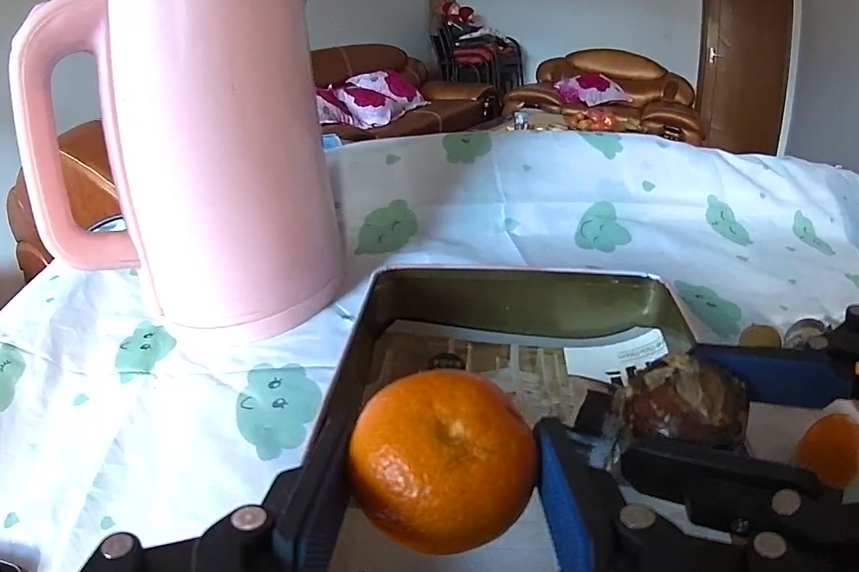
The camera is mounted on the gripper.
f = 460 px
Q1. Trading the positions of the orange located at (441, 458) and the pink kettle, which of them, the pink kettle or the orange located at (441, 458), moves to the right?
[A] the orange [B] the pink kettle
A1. B

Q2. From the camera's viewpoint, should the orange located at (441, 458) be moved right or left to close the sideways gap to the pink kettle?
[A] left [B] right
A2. A

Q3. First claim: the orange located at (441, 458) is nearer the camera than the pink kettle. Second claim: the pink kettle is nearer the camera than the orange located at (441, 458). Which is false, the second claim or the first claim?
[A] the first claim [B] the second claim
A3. B

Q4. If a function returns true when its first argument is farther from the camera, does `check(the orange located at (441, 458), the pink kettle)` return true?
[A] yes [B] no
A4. B

